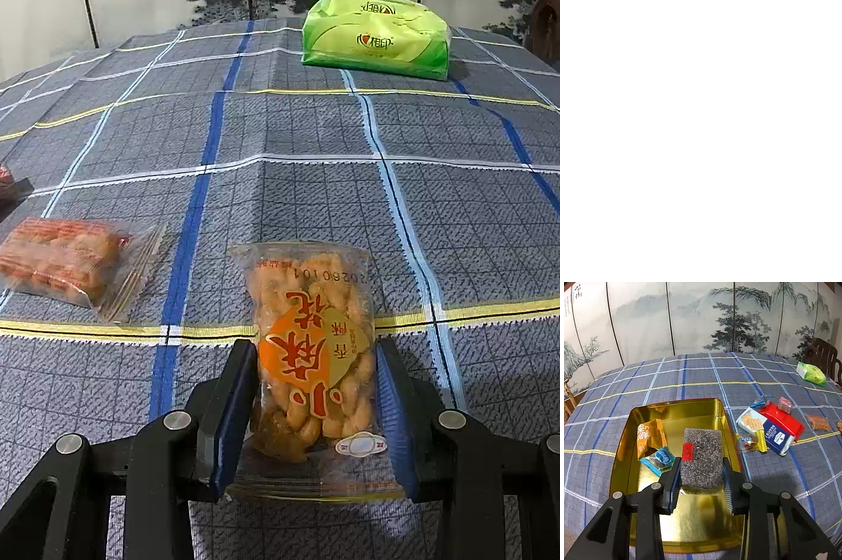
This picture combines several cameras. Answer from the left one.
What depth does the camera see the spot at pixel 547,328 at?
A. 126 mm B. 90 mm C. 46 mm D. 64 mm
A.
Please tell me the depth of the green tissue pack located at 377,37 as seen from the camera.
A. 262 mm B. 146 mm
A.
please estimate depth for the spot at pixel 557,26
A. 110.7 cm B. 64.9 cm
B.
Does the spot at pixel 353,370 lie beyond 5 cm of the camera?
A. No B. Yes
B.
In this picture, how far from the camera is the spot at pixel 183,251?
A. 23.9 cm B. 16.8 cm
B.
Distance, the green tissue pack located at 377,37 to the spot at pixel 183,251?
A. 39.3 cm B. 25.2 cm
B.
